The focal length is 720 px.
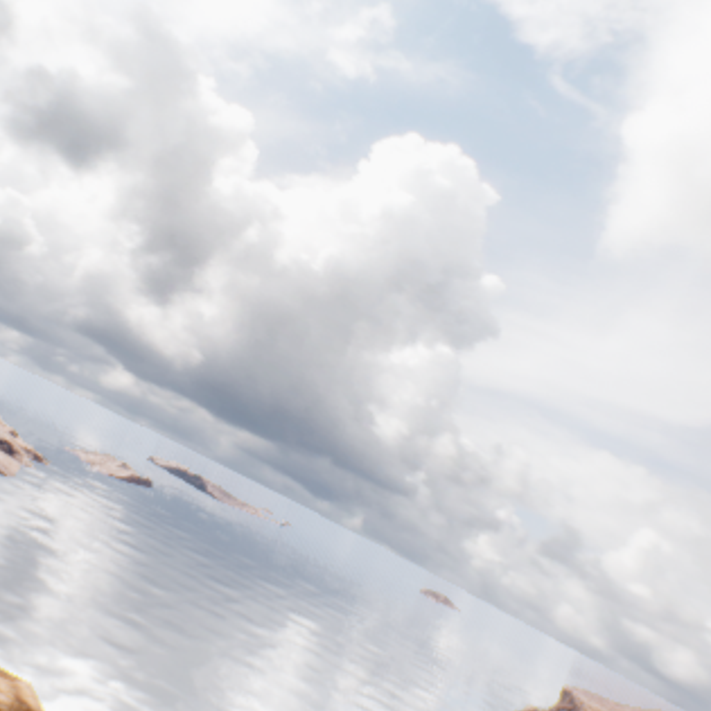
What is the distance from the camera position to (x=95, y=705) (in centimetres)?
7359

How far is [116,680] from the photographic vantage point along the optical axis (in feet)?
268

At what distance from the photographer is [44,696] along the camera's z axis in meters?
69.7

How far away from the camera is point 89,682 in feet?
254

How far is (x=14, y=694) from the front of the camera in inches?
178
